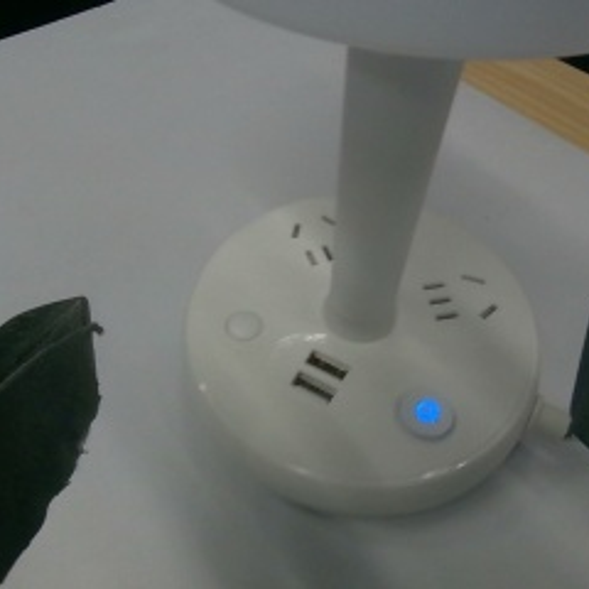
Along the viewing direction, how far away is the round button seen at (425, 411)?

around 15.5 centimeters

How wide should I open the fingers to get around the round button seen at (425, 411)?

around 1.5 centimeters

